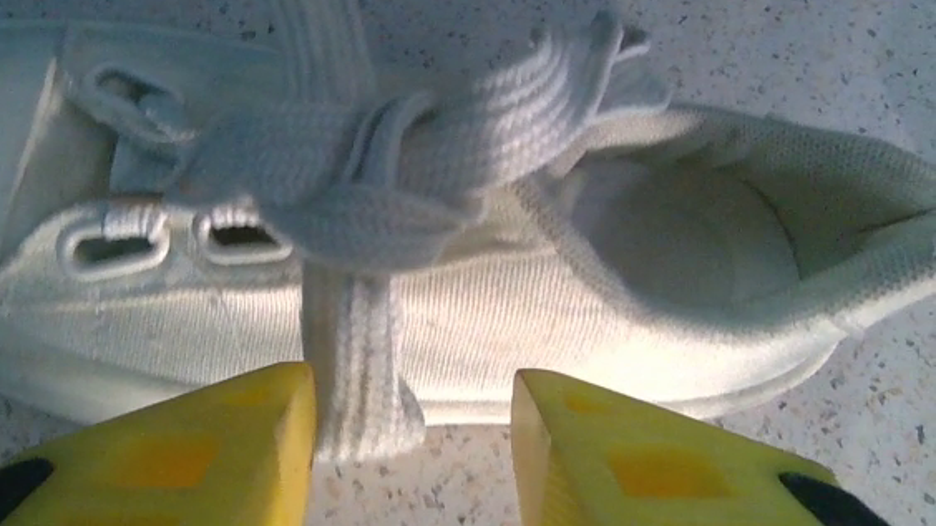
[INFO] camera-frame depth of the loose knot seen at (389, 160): 10 centimetres
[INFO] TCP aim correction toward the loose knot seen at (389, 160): left by 0 centimetres, then up by 3 centimetres
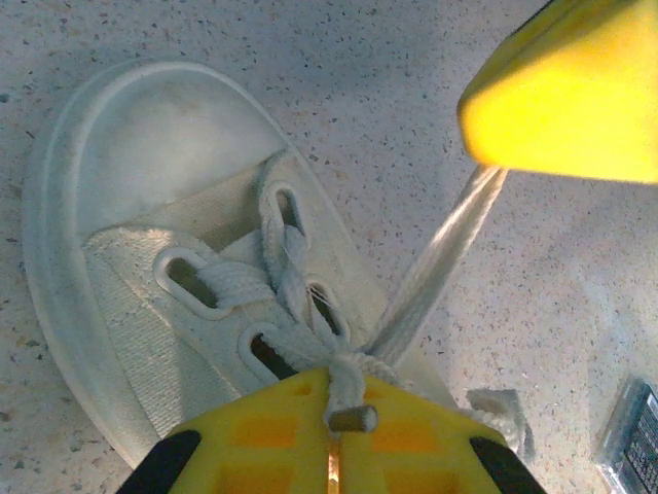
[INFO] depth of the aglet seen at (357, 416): 6 centimetres
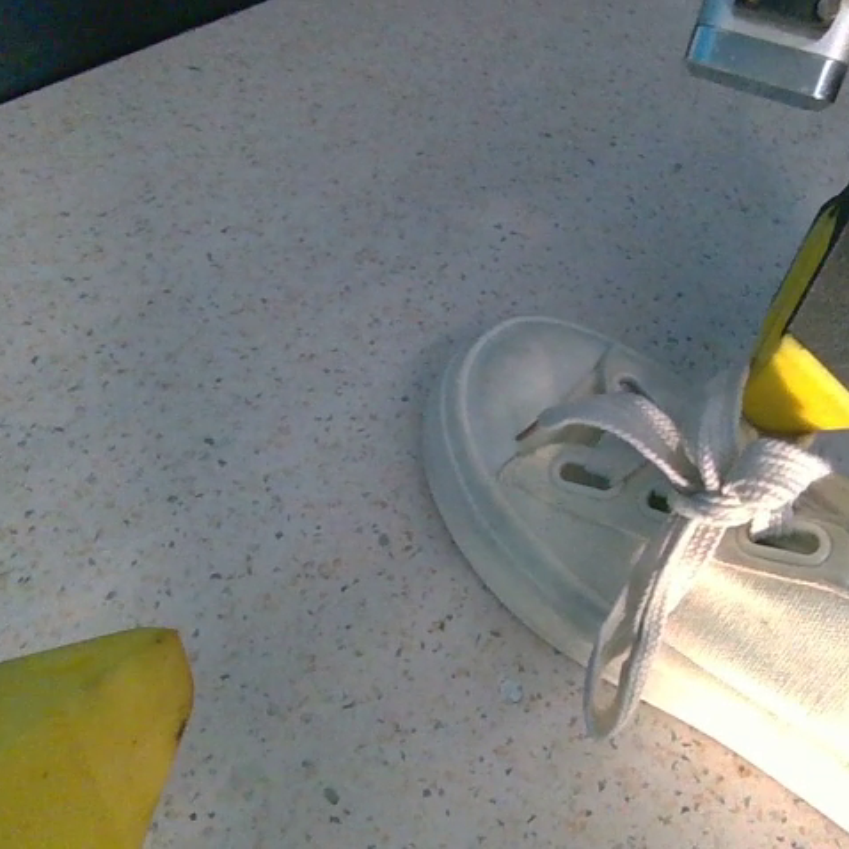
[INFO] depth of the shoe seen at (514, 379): 24 centimetres
